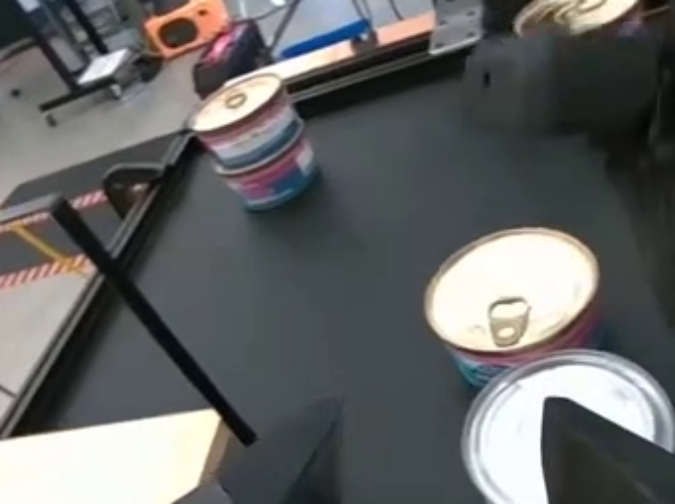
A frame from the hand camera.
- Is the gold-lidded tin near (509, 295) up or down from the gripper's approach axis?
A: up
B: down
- B: down
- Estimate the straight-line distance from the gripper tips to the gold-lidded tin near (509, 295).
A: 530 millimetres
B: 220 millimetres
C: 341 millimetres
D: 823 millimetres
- B: 220 millimetres
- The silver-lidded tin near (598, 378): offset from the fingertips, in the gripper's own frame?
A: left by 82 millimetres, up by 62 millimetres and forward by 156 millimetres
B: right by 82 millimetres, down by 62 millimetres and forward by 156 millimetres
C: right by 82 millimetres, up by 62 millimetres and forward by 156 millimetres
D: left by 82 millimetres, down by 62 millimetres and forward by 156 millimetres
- B: right by 82 millimetres, down by 62 millimetres and forward by 156 millimetres
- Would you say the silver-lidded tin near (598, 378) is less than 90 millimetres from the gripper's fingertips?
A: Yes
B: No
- B: No
